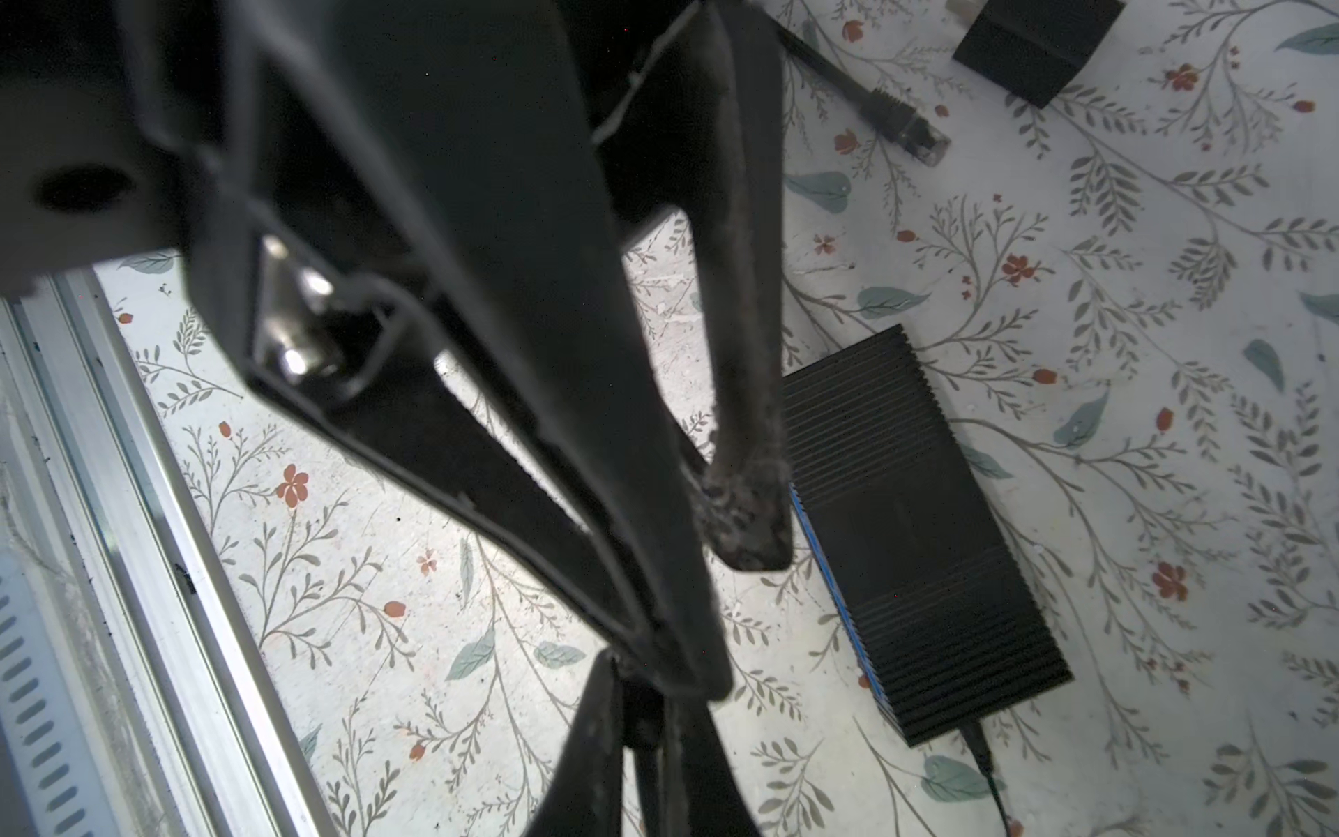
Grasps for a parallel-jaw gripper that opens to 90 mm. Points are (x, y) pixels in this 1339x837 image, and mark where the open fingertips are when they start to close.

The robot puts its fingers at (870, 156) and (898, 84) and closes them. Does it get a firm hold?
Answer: Yes

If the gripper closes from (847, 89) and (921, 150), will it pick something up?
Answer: No

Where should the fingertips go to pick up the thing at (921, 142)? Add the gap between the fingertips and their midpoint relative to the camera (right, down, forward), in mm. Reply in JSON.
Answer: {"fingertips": [[877, 172], [908, 80]], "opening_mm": 47, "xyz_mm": [120, -128, 226]}

